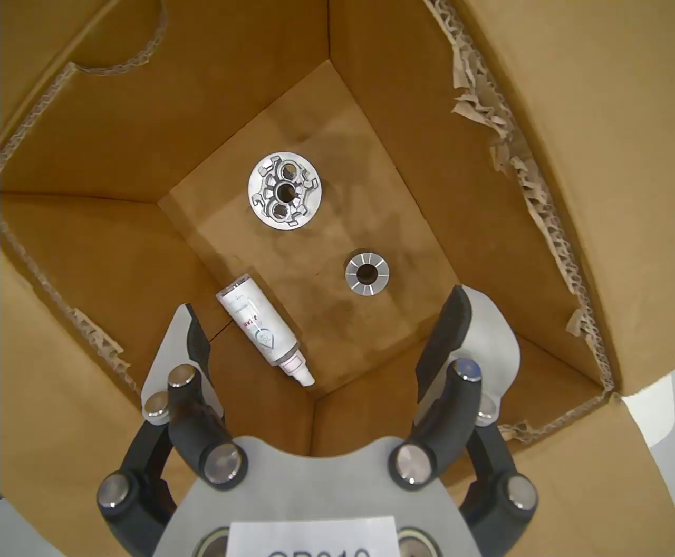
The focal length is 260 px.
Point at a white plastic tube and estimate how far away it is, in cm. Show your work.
Position in the image: (262, 328)
Edges: (231, 283), (308, 385)
Size in the image = sqrt((308 - 231)**2 + (385 - 283)**2) = 128 px
True size ~ 13.8 cm
Depth = focal length * true size / size in the image = 260 * 13.8 / 128 = 28.0 cm
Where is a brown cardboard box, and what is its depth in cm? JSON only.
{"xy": [105, 248], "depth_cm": 17.8}
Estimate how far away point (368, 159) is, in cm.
24.9
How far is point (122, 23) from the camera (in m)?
0.098
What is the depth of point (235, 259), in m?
0.277
